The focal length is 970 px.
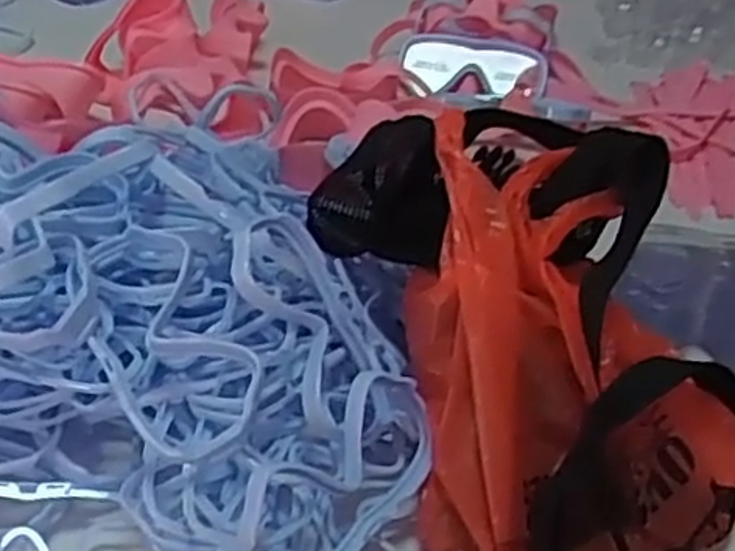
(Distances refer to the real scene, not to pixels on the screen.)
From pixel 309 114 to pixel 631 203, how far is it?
0.397 meters

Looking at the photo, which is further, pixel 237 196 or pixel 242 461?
pixel 237 196

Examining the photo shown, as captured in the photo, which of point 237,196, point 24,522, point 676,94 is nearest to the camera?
point 24,522

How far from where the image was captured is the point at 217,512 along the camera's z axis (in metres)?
0.525

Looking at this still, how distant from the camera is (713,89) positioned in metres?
1.082

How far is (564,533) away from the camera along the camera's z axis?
546mm

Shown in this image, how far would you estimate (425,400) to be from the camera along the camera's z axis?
0.578m

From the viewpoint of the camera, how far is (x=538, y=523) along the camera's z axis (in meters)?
0.541

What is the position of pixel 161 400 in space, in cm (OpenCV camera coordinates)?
(-12.1, 7.3, 56.4)

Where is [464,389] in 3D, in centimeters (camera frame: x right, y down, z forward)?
(5.6, 6.6, 55.7)

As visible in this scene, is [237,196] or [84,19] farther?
[84,19]

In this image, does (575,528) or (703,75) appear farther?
(703,75)

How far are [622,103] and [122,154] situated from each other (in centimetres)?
60.4

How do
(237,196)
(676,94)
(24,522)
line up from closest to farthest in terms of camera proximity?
(24,522)
(237,196)
(676,94)

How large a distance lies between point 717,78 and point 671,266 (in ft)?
1.603

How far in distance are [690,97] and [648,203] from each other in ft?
1.826

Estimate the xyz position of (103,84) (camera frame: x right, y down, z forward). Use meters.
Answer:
(-0.254, -0.184, 0.932)

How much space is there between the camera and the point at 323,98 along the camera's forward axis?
35.10 inches

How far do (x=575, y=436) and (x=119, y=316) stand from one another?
0.284m

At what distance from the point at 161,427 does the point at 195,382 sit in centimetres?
3.3

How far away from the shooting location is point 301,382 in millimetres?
575

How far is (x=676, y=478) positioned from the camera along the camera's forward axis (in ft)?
1.884

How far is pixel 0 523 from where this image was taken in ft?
1.784
